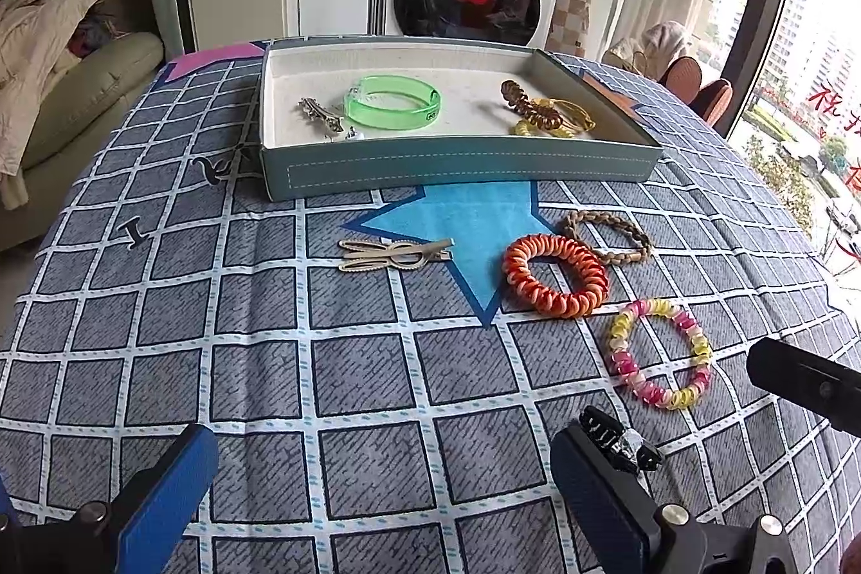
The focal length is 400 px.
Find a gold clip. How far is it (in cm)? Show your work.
Pixel: (396, 255)
Edges: (344, 256), (450, 254)
Apparent size = √((450 - 344)² + (256 - 254)²) = 106 px
Real size ≈ 5.3 cm
Distance = focal length · real size / apparent size = 400 · 5.3 / 106 = 20.0 cm
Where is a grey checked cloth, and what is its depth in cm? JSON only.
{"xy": [365, 389], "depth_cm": 15.1}
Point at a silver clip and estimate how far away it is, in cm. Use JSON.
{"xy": [320, 114], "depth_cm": 25.7}
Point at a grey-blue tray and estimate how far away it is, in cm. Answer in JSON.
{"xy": [462, 172], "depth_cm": 22.3}
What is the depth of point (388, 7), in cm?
99.0
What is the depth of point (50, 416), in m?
0.13
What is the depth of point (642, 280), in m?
0.20
